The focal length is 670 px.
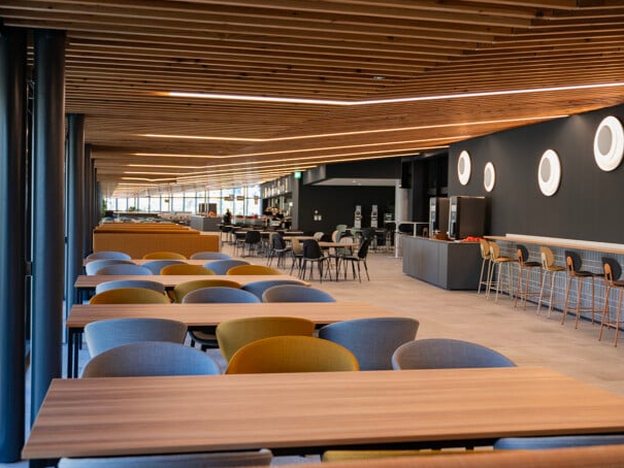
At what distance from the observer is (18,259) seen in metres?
4.00

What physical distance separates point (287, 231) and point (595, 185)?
11797mm

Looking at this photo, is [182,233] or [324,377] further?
[182,233]

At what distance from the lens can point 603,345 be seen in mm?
7450

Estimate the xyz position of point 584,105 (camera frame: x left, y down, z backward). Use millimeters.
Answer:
(-3694, -1747, -9227)

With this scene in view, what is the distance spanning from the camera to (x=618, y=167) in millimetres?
9300

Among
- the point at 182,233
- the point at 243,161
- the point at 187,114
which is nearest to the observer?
the point at 187,114

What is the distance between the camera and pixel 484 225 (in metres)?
13.2

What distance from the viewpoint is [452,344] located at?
117 inches

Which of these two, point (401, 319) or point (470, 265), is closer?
point (401, 319)

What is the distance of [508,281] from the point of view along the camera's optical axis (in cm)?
1158

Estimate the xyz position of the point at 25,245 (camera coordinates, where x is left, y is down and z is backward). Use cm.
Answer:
(181, 7, -411)

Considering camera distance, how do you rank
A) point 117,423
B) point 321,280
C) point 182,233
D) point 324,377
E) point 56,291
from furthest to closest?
point 321,280, point 182,233, point 56,291, point 324,377, point 117,423

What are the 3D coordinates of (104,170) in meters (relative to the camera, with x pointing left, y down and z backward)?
(6.24, -1.91, -19.72)

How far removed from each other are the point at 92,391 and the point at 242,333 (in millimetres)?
1300

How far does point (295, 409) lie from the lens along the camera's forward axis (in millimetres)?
2069

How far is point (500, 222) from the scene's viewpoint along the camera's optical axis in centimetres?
1287

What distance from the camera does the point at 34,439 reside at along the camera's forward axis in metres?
1.75

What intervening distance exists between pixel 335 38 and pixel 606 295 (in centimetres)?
516

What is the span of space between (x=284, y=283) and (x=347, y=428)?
365 centimetres

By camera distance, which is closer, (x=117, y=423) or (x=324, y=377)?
(x=117, y=423)

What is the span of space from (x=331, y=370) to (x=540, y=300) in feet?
24.8

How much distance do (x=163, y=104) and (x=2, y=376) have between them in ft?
13.9
